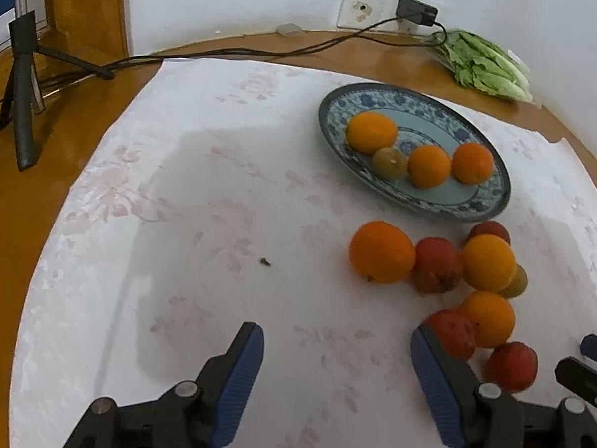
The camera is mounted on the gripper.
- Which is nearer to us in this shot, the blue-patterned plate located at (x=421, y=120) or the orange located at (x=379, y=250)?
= orange
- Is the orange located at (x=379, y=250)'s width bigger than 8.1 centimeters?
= No.
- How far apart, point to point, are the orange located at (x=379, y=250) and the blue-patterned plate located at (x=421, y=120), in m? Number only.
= 0.193
